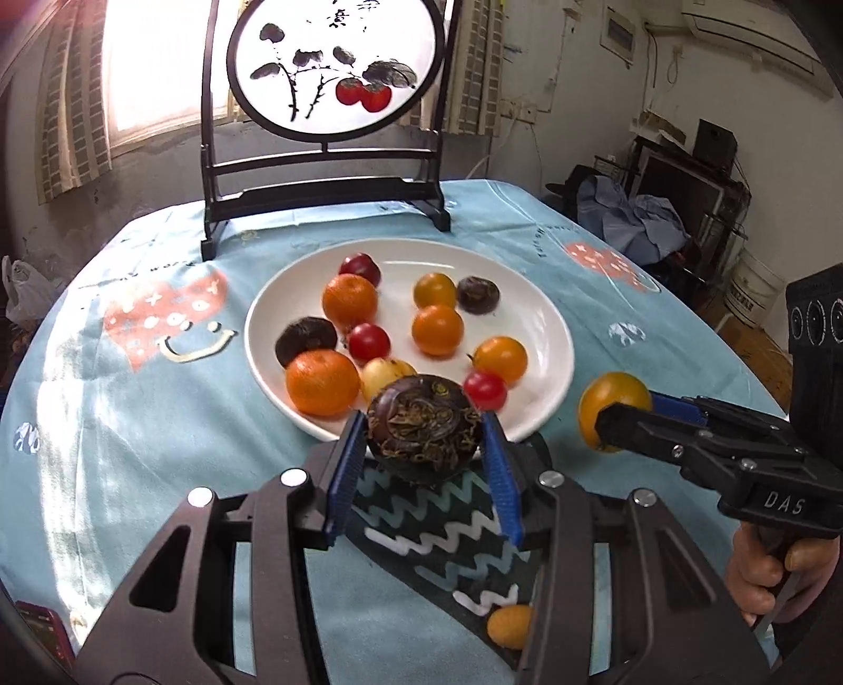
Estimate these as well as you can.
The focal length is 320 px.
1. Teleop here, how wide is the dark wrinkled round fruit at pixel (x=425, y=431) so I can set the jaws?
40 millimetres
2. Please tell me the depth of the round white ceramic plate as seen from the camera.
294 millimetres
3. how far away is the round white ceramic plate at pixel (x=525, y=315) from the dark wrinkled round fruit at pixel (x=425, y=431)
217 millimetres
